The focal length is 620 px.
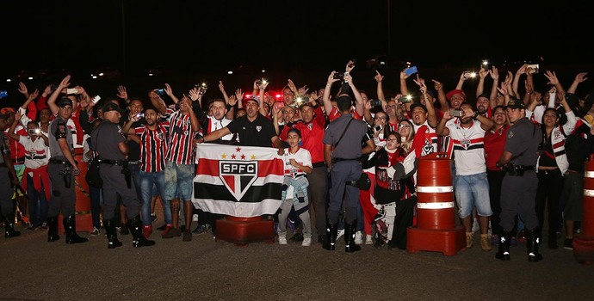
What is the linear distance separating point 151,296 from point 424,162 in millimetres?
3975

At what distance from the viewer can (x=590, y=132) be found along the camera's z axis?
9.06m

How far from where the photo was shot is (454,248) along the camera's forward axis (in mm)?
8047

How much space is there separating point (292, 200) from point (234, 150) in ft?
3.90

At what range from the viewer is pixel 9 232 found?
412 inches

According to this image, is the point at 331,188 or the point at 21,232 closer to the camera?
the point at 331,188

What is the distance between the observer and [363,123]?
29.0 feet

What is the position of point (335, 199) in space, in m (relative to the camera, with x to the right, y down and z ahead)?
(0.55, 0.71, 8.85)

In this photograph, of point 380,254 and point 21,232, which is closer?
point 380,254

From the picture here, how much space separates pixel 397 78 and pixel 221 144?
19.7m

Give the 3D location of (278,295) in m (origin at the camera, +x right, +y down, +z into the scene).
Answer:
(-0.19, 1.50, 6.39)

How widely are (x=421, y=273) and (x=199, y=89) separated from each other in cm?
460

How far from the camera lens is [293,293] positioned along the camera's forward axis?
6.43m

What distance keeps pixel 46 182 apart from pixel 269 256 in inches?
189

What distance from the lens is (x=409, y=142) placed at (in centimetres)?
895

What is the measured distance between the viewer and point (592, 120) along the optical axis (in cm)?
895

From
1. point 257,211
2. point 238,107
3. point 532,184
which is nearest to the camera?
point 532,184

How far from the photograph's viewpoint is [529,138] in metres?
7.80

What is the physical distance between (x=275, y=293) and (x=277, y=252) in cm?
215

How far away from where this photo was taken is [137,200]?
30.6 feet

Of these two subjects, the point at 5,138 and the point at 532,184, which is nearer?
the point at 532,184

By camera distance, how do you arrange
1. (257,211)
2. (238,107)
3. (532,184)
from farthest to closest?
(238,107), (257,211), (532,184)

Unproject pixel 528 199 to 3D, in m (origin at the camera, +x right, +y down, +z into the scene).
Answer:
(2.96, 0.62, 7.88)
